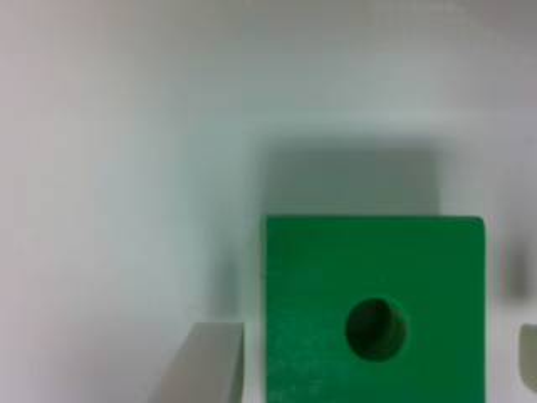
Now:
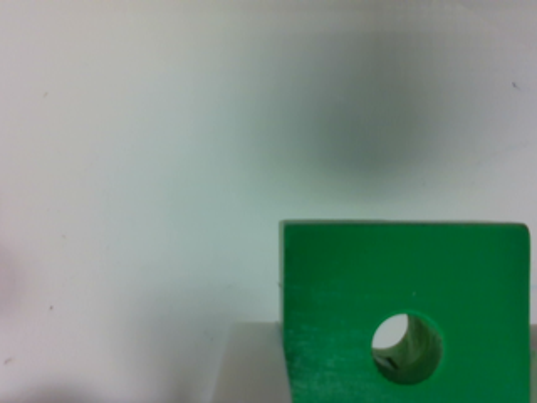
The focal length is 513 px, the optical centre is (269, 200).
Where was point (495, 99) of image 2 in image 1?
out of view
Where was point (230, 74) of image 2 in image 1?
[194, 14]
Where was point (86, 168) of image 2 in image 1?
out of view
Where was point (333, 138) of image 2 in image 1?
[334, 104]
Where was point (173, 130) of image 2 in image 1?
[115, 89]
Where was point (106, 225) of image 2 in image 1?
[19, 221]
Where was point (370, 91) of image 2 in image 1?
[384, 40]
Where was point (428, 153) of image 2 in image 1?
[462, 125]
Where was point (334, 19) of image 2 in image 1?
out of view
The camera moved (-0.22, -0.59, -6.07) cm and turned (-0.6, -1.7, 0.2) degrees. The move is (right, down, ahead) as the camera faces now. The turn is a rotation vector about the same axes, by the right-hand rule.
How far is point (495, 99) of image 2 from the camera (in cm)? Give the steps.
Same point in image 1: out of view, so can't triangulate
Depth by eye: about 23.0 cm
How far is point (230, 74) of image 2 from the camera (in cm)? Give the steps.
Same point in image 1: (194, 14)
Lens distortion: small
With the camera's turn undone = (194, 14) rotated by (0.6, 1.7, -0.2) degrees = (209, 9)
Shift in y = 9 - 74 = -65 px
Pixels from centre = 9 - 200 = -191 px
Depth = (focal length * move down - pixels from centre * move ahead) / shift = (513 * (-0.59) - (-191) * (-6.07)) / (-65) = (-302.67 - 1159.37) / (-65) = -1462.04 / (-65) = 22.5 cm
